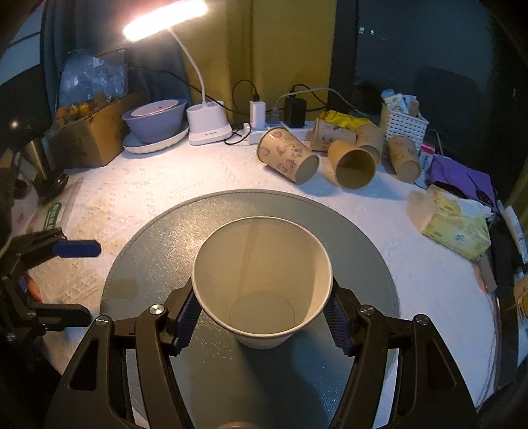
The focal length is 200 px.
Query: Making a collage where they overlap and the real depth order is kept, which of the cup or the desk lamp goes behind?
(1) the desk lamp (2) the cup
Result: 1
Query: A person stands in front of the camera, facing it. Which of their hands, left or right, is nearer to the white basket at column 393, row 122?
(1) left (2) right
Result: 1
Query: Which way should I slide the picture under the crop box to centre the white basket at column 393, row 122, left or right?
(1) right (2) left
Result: 2
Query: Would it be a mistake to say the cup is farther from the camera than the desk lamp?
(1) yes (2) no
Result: 1
